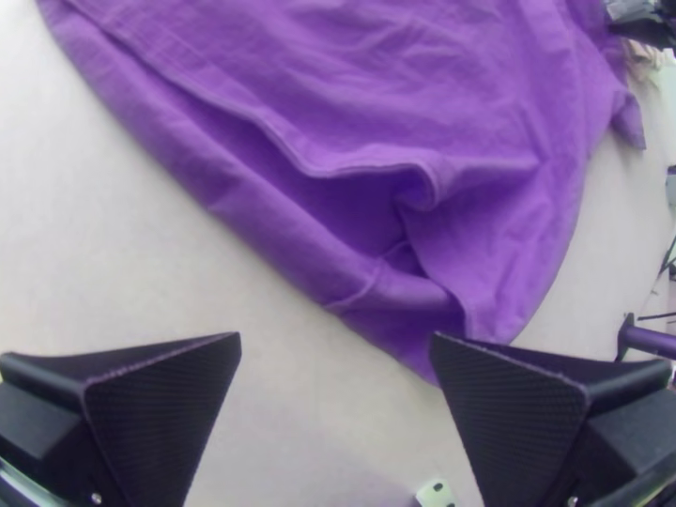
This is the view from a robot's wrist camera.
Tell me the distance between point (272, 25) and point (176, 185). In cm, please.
10.3

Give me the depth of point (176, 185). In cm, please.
13.9

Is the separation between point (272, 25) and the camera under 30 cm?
Yes.

